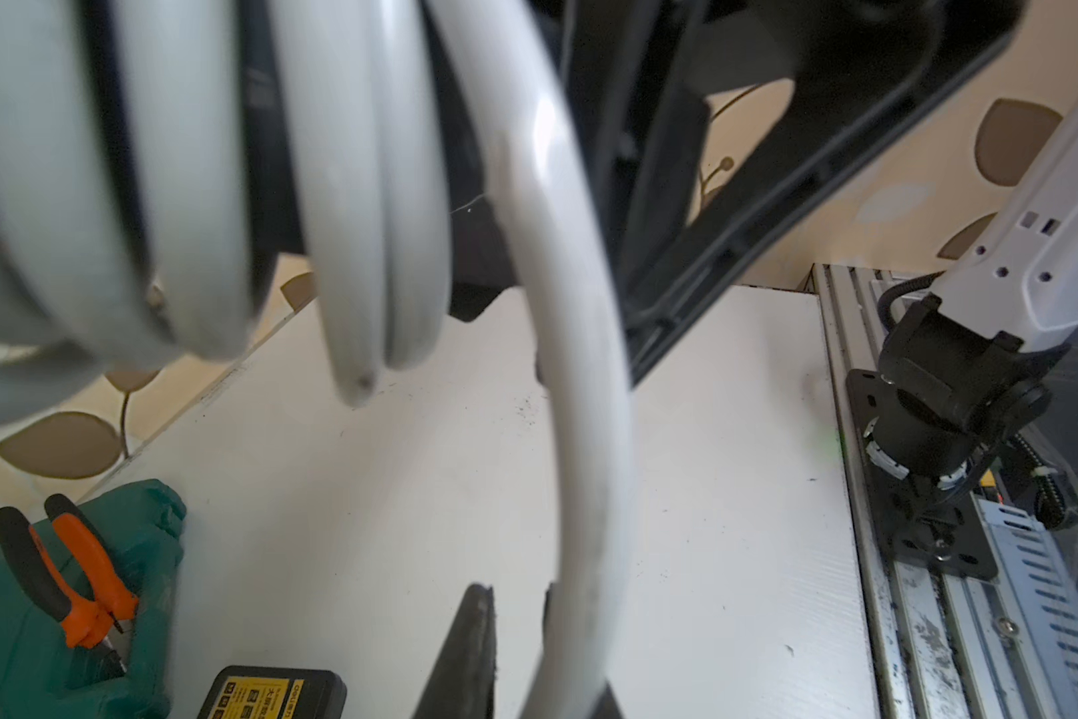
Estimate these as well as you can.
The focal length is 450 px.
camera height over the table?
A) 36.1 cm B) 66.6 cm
A) 36.1 cm
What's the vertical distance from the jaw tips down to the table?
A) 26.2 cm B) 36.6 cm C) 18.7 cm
A) 26.2 cm
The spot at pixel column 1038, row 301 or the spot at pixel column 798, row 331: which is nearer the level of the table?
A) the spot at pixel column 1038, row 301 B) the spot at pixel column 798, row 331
B) the spot at pixel column 798, row 331
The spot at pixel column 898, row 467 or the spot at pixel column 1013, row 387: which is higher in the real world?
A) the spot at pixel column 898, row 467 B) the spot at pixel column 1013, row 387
B) the spot at pixel column 1013, row 387
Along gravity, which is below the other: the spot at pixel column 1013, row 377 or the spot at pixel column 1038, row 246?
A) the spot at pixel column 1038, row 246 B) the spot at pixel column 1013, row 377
B) the spot at pixel column 1013, row 377
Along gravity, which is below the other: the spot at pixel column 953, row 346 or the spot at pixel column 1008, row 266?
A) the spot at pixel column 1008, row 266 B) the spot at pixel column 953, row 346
B) the spot at pixel column 953, row 346
